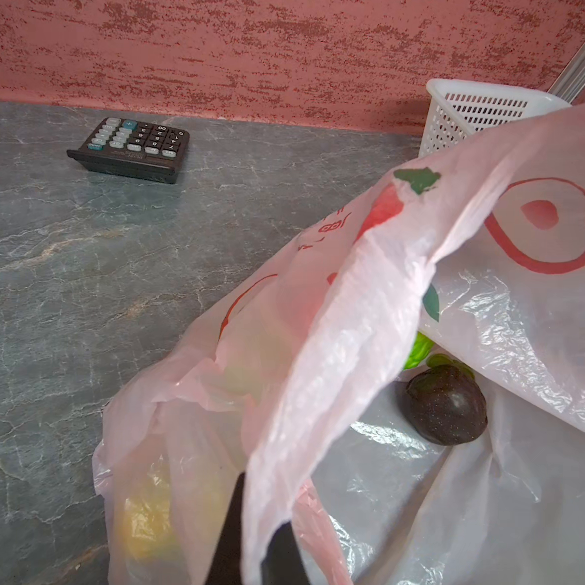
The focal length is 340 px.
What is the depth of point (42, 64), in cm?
47.8
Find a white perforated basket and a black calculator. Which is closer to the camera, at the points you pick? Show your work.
White perforated basket: pixel (500, 107), depth ~ 55.3 cm
Black calculator: pixel (131, 148), depth ~ 42.3 cm
Compare the depths: 42.3 < 55.3
Answer: black calculator
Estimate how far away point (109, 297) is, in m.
0.324
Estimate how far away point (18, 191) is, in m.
0.383
